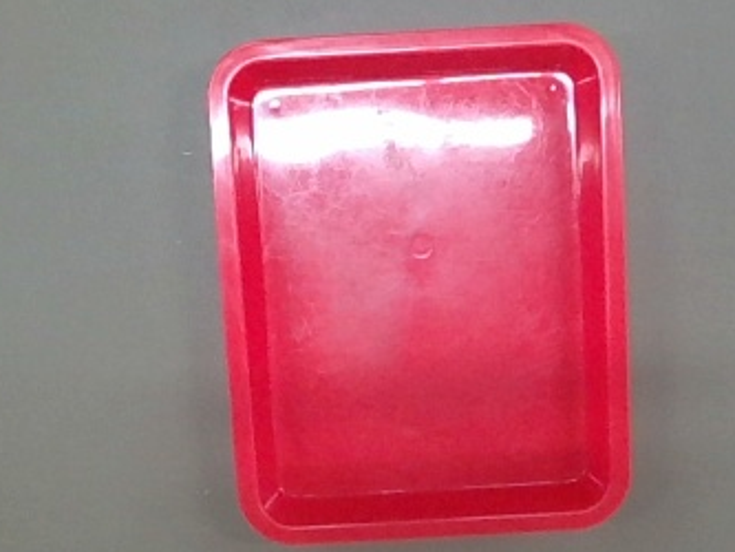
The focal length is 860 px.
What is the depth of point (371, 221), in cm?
57.9
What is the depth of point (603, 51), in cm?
53.5
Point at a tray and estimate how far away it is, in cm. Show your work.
Position in the image: (422, 195)
Opposite edges: (411, 34), (437, 534)
Apparent size = sqrt((437 - 411)**2 + (534 - 34)**2) = 501 px
Actual size ~ 32.8 cm
Depth = focal length * actual size / apparent size = 860 * 32.8 / 501 = 56.3 cm
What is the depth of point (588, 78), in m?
0.551
